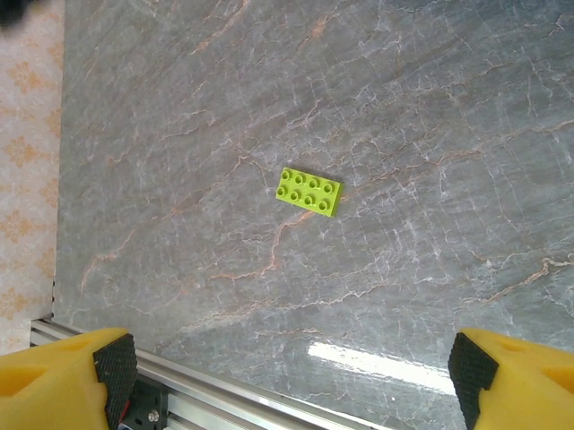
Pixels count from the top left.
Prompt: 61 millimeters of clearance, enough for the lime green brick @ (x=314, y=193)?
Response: Yes.

